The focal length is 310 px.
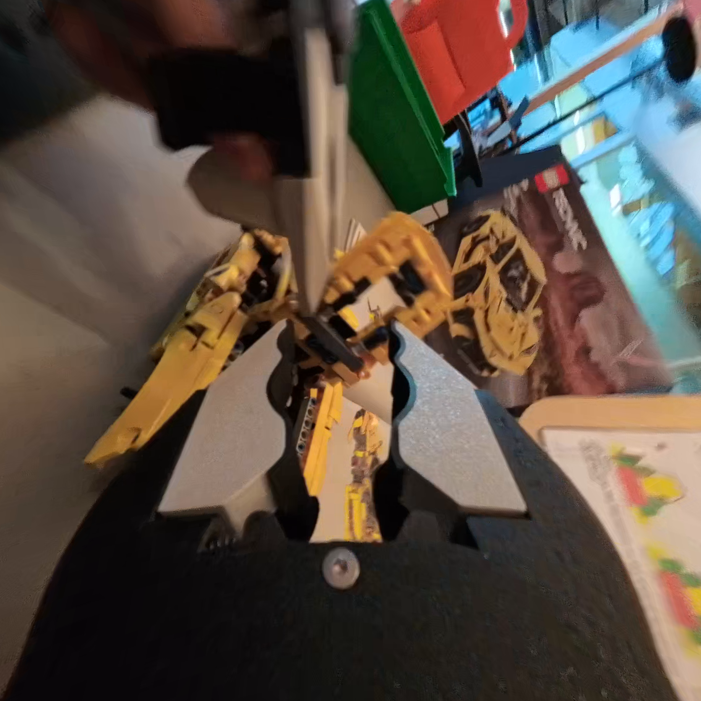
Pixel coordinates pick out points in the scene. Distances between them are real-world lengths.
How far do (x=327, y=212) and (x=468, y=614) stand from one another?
13.1cm

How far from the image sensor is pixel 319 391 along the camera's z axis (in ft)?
0.709

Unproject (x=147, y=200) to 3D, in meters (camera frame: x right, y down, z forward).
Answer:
(-0.132, -0.097, 0.199)

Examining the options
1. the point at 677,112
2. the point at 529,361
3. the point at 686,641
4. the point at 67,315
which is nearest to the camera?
the point at 67,315

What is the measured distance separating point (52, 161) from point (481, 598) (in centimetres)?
25.3

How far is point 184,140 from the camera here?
4.42 inches

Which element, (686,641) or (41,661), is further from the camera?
(686,641)

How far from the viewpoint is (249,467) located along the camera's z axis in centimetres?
6.9

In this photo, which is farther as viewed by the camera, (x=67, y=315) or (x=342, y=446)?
(x=342, y=446)

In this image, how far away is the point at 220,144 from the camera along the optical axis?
11.3 cm

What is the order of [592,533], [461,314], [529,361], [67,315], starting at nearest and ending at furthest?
[592,533], [67,315], [529,361], [461,314]

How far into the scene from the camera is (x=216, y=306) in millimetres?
165

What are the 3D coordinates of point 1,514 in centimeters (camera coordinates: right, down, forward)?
(-13.5, 6.4, 11.6)

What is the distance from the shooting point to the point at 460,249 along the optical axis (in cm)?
54.6

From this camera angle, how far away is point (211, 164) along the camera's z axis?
125mm

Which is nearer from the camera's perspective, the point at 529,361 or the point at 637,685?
the point at 637,685

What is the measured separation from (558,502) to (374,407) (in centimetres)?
25.9

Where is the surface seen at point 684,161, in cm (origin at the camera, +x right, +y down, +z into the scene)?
(419.1, -236.6, 397.2)

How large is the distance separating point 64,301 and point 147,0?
0.127 meters

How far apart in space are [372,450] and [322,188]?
23.8 centimetres

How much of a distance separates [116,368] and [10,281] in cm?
5.6

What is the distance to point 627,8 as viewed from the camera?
4.456 meters

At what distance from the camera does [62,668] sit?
0.041 m
